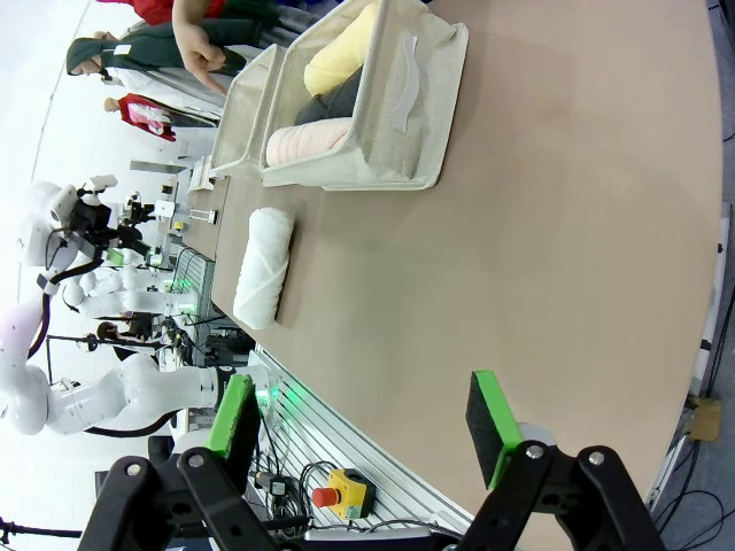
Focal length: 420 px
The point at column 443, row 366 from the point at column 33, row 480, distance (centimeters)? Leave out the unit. 423.2
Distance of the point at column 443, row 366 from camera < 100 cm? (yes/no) Yes.
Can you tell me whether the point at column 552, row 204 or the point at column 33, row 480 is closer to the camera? point at column 552, row 204
